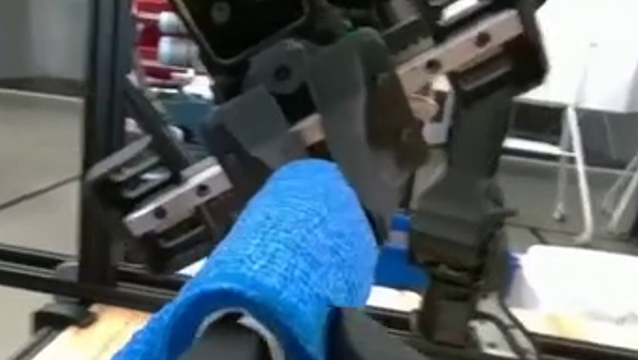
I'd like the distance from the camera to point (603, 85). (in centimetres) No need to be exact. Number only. 421
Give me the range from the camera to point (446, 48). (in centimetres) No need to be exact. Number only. 24
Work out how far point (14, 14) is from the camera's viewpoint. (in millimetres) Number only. 5089
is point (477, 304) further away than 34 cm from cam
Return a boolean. True
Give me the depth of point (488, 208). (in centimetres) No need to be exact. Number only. 58
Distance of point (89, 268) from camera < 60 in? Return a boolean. True
